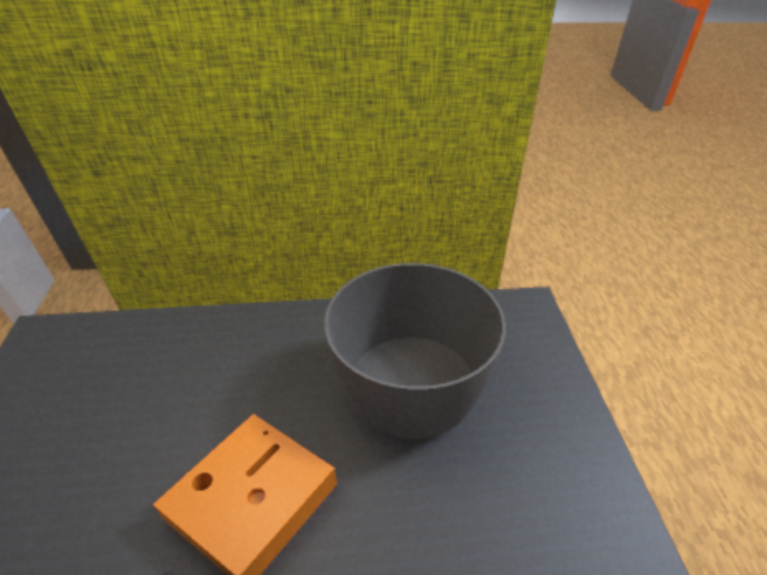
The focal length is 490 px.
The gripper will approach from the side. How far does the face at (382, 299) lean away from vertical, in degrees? Approximately 8 deg
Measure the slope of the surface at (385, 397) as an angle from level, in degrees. Approximately 86 deg
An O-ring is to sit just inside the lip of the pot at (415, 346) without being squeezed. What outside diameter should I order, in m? Approximately 0.176 m
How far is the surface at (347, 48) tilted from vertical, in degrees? Approximately 0 deg
